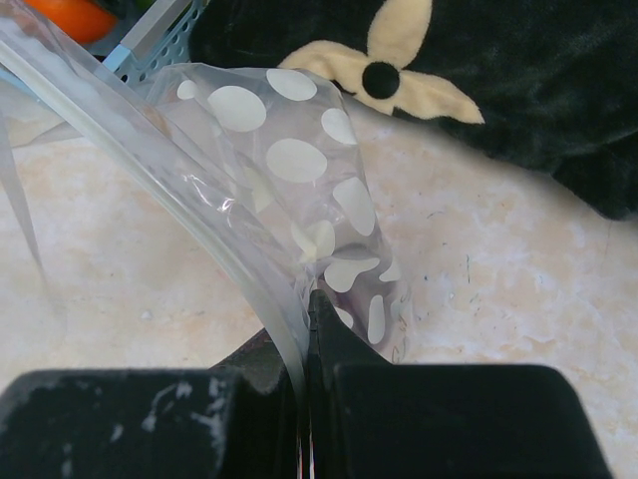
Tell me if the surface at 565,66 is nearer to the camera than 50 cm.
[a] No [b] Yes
[b] Yes
